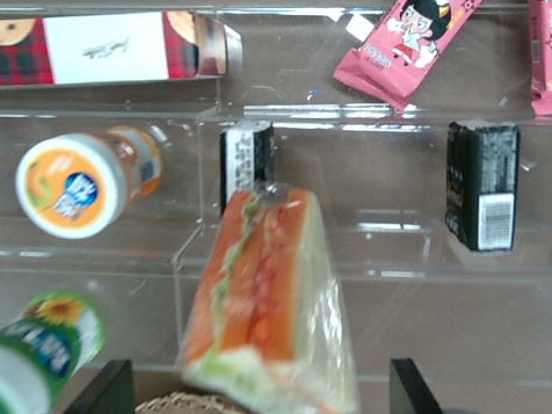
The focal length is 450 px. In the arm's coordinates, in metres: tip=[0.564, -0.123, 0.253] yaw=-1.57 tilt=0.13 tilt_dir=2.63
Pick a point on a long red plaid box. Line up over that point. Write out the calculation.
Long red plaid box: at (70, 48)
Going straight down, the gripper lands at: (266, 363)
Offset right in the image ≈ -0.135 m
Offset up in the image ≈ 0.124 m
Image right, in the arm's axes = (cos(yaw), sin(yaw)) = (cos(-1.57), sin(-1.57)) = (0.001, -1.000)
Image up, in the arm's axes = (-sin(yaw), cos(yaw)) = (1.000, 0.001)
Move = offset right × image right + offset up × image up = -0.135 × (0.001, -1.000) + 0.124 × (1.000, 0.001) = (0.124, 0.135) m
Goal = tip + move = (0.564, -0.123) + (0.124, 0.135) = (0.688, 0.012) m
Distance to move = √(0.124² + 0.135²) = 0.183 m
Lined up already (within 0.02 m)? 0.183 ≥ 0.02, so no
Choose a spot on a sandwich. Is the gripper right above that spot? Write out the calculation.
Sandwich: at (267, 307)
Going straight down, the gripper lands at: (266, 363)
Offset right in the image ≈ -0.002 m
Offset up in the image ≈ 0.011 m
Image right, in the arm's axes = (cos(yaw), sin(yaw)) = (cos(-1.57), sin(-1.57)) = (0.001, -1.000)
Image up, in the arm's axes = (-sin(yaw), cos(yaw)) = (1.000, 0.001)
Move = offset right × image right + offset up × image up = -0.002 × (0.001, -1.000) + 0.011 × (1.000, 0.001) = (0.011, 0.002) m
Goal = tip + move = (0.564, -0.123) + (0.011, 0.002) = (0.575, -0.121) m
Distance to move = √(0.011² + 0.002²) = 0.011 m
Lined up (within 0.02 m)? 0.011 < 0.02, so yes
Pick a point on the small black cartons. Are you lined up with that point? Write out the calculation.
Small black cartons: at (483, 186)
Going straight down, the gripper lands at: (266, 363)
Offset right in the image ≈ 0.111 m
Offset up in the image ≈ 0.039 m
Image right, in the arm's axes = (cos(yaw), sin(yaw)) = (cos(-1.57), sin(-1.57)) = (0.001, -1.000)
Image up, in the arm's axes = (-sin(yaw), cos(yaw)) = (1.000, 0.001)
Move = offset right × image right + offset up × image up = 0.111 × (0.001, -1.000) + 0.039 × (1.000, 0.001) = (0.039, -0.111) m
Goal = tip + move = (0.564, -0.123) + (0.039, -0.111) = (0.603, -0.234) m
Distance to move = √(0.039² + (-0.111)²) = 0.118 m
Lined up (within 0.02 m)? 0.118 ≥ 0.02, so no
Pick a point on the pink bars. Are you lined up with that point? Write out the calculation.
Pink bars: at (419, 23)
Going straight down, the gripper lands at: (266, 363)
Offset right in the image ≈ 0.086 m
Offset up in the image ≈ 0.138 m
Image right, in the arm's axes = (cos(yaw), sin(yaw)) = (cos(-1.57), sin(-1.57)) = (0.001, -1.000)
Image up, in the arm's axes = (-sin(yaw), cos(yaw)) = (1.000, 0.001)
Move = offset right × image right + offset up × image up = 0.086 × (0.001, -1.000) + 0.138 × (1.000, 0.001) = (0.138, -0.086) m
Goal = tip + move = (0.564, -0.123) + (0.138, -0.086) = (0.702, -0.209) m
Distance to move = √(0.138² + (-0.086)²) = 0.163 m
Lined up (within 0.02 m)? 0.163 ≥ 0.02, so no
